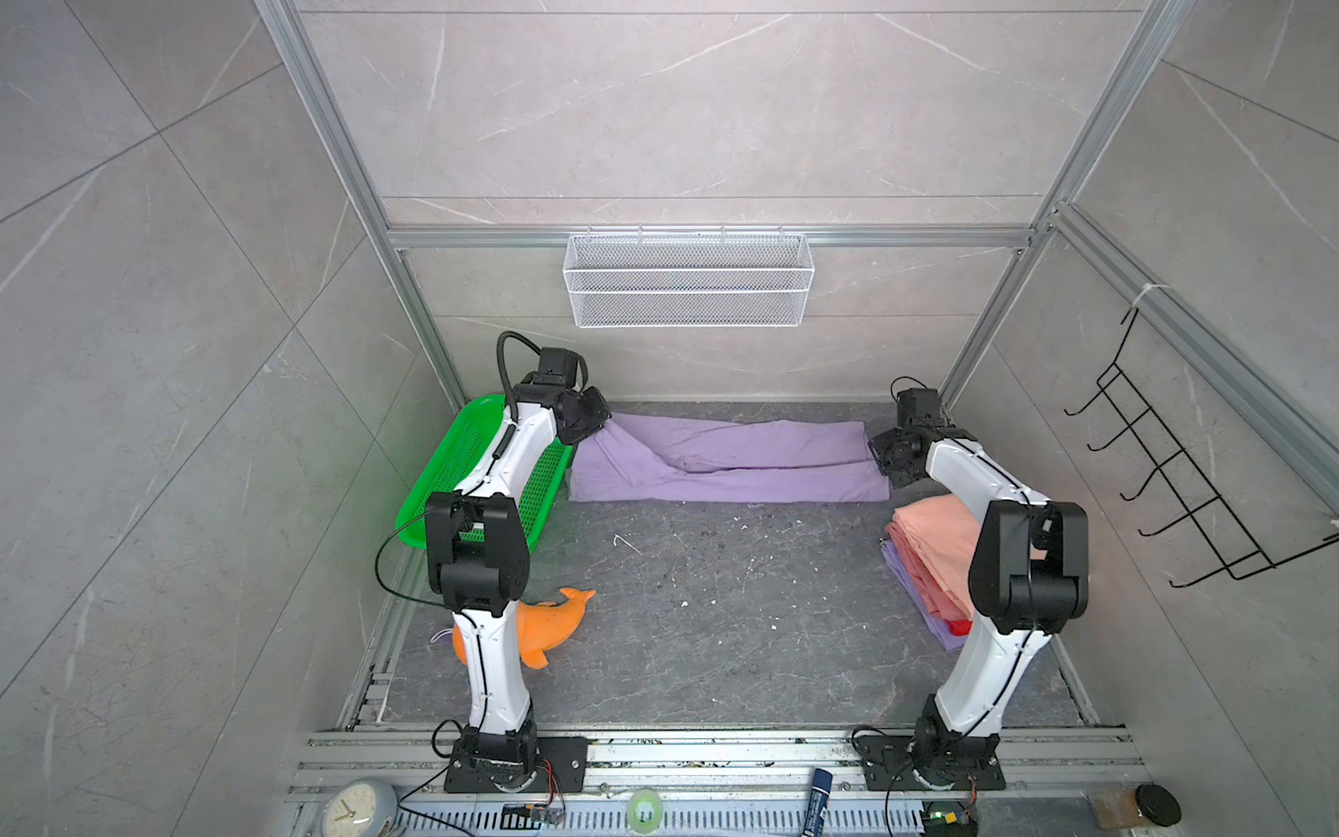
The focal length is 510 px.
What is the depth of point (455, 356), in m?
1.170
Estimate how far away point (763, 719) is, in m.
0.792
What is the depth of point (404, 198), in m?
0.898
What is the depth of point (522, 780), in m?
0.706
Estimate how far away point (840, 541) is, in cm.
99.4
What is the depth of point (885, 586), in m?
0.934
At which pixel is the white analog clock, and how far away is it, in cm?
(369, 808), 68.1 cm
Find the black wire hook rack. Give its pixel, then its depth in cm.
(1116, 381), 77.3 cm
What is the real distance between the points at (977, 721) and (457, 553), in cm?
65.2
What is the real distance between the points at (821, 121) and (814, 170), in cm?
7.3
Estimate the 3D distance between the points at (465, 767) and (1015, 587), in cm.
77.0
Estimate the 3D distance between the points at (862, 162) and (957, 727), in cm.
85.4
